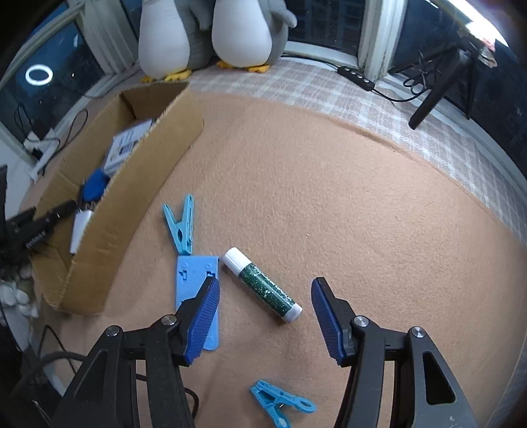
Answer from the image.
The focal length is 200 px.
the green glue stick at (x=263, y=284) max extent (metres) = 0.071
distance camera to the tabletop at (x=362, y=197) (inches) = 6.8
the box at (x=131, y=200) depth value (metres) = 0.155
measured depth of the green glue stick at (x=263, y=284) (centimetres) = 14.1
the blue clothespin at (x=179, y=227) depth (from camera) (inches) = 6.5
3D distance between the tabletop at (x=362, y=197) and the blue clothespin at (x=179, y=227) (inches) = 6.6
